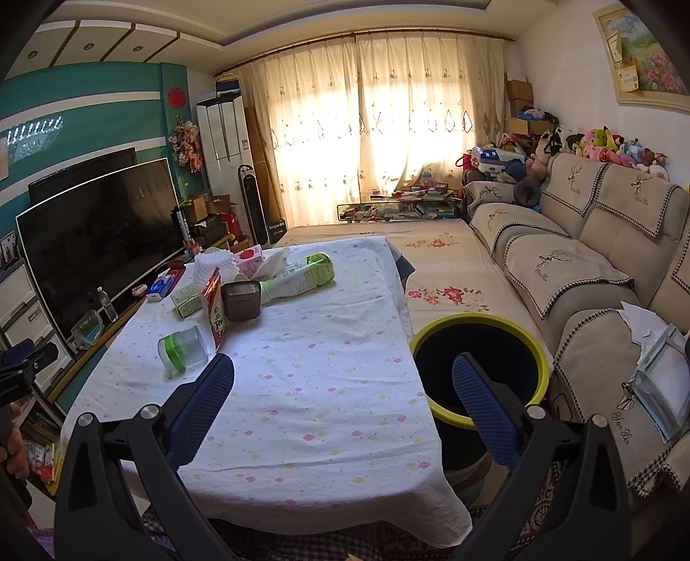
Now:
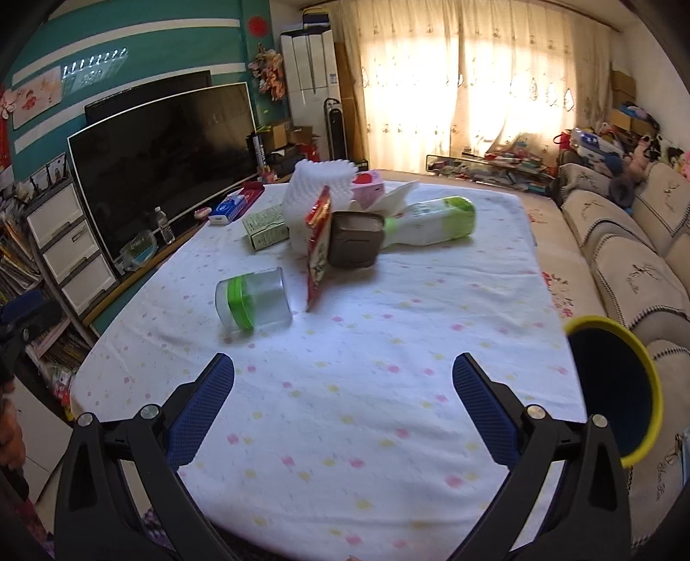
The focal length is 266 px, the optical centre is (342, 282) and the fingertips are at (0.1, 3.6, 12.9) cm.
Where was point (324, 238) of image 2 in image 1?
[217, 303]
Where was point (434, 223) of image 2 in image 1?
[299, 278]
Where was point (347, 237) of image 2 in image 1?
[234, 299]
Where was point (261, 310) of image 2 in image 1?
[188, 355]
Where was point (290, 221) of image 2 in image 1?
[200, 294]
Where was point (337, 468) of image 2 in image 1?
[238, 437]
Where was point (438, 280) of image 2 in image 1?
[302, 318]
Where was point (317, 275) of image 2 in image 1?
[218, 328]
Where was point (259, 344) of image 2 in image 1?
[189, 377]
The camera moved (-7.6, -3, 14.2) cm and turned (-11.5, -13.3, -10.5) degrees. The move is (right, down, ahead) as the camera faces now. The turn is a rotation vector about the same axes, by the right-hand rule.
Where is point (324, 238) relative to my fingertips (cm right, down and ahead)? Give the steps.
Match in image 1: (217, 303)
Lens distortion: too large to triangulate
Estimated depth ≈ 25.1 cm
Right of the camera = (x − centre x) × depth / focal length = (324 − 342) × 25.1 / 266 = -1.7 cm
Down from the camera = (y − centre y) × depth / focal length = (238 − 282) × 25.1 / 266 = -4.2 cm
From the fingertips = (right, down, depth) − fingertips = (-1.7, -4.2, 25.1) − (0.1, 3.6, 12.9) = (-1.8, -7.8, 12.2) cm
Between the fingers? no
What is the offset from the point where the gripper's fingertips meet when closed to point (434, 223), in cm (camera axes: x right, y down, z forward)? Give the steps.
Match in image 1: (299, 278)
Lens distortion: too large to triangulate
Estimated depth ≈ 32.7 cm
Right of the camera ≈ 12.1 cm
Down from the camera ≈ -7.8 cm
From the fingertips = (right, down, depth) − fingertips = (12.1, -7.8, 32.7) − (0.1, 3.6, 12.9) = (12.0, -11.4, 19.8) cm
Between the fingers? no
